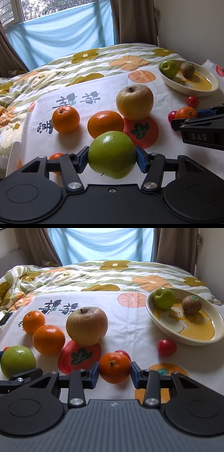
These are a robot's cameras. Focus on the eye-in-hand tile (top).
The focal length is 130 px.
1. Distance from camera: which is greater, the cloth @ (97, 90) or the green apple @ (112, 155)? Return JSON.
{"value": "cloth"}
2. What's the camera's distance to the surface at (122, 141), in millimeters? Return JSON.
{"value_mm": 120}
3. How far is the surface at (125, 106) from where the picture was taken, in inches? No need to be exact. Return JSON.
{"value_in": 9}
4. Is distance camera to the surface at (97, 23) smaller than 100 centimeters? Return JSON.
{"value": false}
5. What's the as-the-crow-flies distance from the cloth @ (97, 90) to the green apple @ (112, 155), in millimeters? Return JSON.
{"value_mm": 265}
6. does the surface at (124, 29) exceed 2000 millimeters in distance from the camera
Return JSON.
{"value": false}
